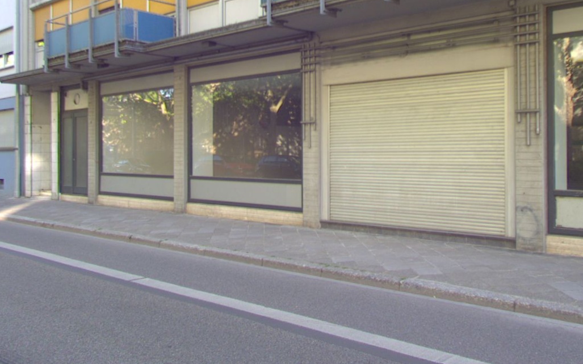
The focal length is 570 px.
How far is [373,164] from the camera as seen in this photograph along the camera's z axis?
32.1 ft

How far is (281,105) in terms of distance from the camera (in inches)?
841

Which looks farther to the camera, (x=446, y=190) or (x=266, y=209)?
(x=266, y=209)

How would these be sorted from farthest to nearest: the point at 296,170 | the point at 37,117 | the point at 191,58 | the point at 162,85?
the point at 296,170, the point at 37,117, the point at 162,85, the point at 191,58

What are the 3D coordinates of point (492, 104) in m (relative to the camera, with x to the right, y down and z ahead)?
(2.97, -1.12, 8.29)

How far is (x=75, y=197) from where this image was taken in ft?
54.4

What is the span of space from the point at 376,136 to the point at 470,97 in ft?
5.79

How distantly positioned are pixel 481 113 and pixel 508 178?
102 centimetres

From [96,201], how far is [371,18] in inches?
389

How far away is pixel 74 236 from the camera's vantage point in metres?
11.6

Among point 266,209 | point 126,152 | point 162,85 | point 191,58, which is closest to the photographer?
point 266,209

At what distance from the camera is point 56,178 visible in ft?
56.5

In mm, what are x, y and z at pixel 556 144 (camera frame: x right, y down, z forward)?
(3645, -507, 7760)

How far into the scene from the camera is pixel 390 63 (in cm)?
940

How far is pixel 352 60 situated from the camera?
9891mm

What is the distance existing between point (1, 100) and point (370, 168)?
51.2 ft

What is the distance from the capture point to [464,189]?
28.5ft

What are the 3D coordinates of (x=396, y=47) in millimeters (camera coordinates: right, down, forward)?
(1759, -2186, 9322)

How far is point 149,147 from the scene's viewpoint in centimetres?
1702

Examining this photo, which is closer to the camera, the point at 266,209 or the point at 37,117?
the point at 266,209

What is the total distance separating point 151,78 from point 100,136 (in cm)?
278

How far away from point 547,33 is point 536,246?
288 cm

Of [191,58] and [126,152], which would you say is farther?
[126,152]
